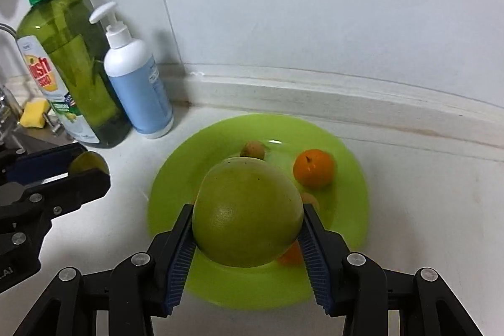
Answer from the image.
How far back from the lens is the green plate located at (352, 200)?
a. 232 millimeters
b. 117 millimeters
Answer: a
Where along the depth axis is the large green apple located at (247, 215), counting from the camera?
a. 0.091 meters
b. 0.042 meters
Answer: a
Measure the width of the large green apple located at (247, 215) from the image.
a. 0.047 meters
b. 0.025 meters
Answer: a
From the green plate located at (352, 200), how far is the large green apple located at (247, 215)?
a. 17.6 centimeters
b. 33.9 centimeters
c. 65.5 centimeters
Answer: a
